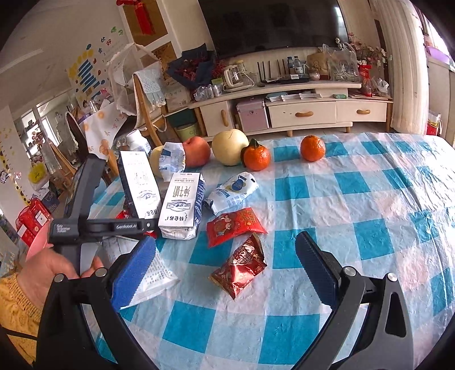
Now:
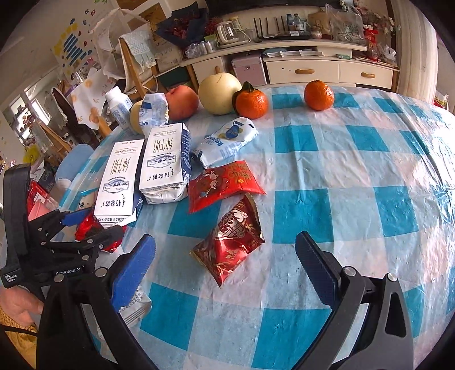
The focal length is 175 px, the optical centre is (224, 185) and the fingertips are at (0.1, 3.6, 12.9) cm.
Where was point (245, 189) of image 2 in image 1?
[252, 230]
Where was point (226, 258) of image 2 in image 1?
[239, 278]
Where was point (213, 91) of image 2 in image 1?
[224, 145]
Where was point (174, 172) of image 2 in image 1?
[187, 218]
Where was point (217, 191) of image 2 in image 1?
[231, 231]
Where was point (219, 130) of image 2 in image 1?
[226, 182]
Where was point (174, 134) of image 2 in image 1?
[192, 183]
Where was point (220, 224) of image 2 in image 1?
[235, 254]
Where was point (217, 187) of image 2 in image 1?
[230, 228]
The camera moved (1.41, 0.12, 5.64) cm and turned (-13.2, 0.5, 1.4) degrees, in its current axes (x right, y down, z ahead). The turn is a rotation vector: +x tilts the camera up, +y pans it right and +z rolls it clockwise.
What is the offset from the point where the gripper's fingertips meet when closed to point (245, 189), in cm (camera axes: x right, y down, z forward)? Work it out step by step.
In image 1: (252, 230)
Lens distortion: small
Without the rotation = (252, 230) rotated by (13.2, -0.5, -1.4) degrees = (250, 188)
Shift in x = 250 - 245 = 5 px, too small to triangulate
Depth by eye ≈ 16.5 cm
Right of the camera = (x - centre x) · depth / focal length = (245 - 224) · 16.5 / 175 = 2.0 cm
Down from the camera = (y - centre y) · depth / focal length = (189 - 185) · 16.5 / 175 = 0.4 cm
From the fingertips = (right, down, depth) - fingertips = (2.0, 0.4, 16.5) - (0.1, 3.6, 12.9) = (1.9, -3.2, 3.6) cm
Would the fingertips close on that exact spot? no
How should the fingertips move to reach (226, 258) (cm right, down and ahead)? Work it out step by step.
In image 1: (239, 278)
Lens distortion: too large to triangulate
Depth by eye ≈ 12.5 cm
Right of the camera ≈ 0.2 cm
Down from the camera ≈ 5.5 cm
From the fingertips = (right, down, depth) - fingertips = (0.2, 5.5, 12.5) - (0.1, 3.6, 12.9) = (0.1, 1.9, -0.4) cm
Would the fingertips close on that exact spot? maybe
